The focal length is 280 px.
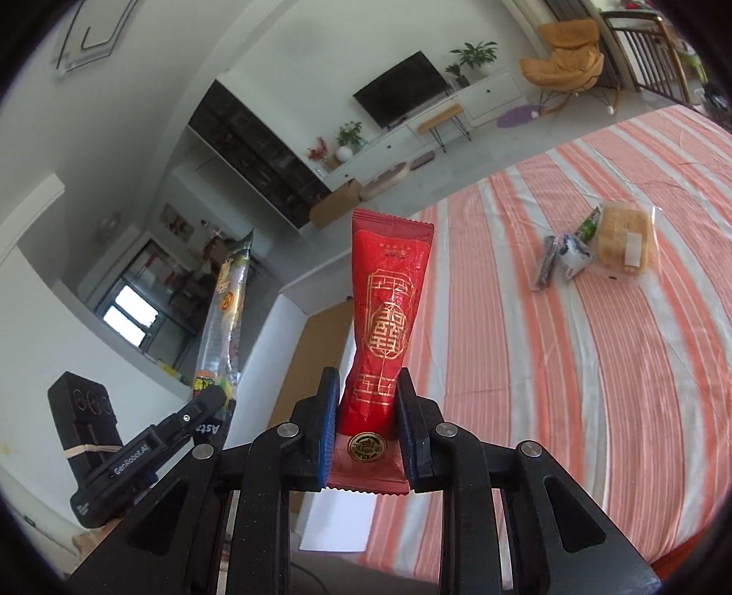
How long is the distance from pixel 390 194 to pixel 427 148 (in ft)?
2.21

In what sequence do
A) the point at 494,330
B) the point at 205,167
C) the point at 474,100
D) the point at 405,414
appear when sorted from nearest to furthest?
the point at 405,414 < the point at 494,330 < the point at 474,100 < the point at 205,167

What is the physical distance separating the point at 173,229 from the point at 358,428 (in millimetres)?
5635

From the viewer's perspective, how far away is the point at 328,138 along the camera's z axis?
2.79 metres

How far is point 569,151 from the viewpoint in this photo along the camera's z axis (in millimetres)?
419

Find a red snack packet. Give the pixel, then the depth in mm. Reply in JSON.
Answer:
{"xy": [386, 311], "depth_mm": 112}

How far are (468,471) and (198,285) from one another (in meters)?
4.90

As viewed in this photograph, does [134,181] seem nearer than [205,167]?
Yes

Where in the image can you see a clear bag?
(625, 240)

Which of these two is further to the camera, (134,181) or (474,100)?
(134,181)

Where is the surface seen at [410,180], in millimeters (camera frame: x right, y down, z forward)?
(437, -1122, 2377)

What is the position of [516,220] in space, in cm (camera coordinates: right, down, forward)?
(26.8, -14.3, 42.4)

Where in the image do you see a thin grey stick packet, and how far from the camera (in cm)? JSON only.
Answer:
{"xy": [546, 263], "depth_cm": 31.7}

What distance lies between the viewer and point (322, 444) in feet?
0.25

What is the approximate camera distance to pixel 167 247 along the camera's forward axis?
4630mm

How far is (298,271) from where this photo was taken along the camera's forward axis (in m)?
2.93

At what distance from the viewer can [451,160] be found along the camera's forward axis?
209.6 centimetres

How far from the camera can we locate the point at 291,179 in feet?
10.44

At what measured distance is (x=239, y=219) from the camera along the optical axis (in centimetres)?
423.7

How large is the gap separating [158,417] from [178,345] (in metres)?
3.32
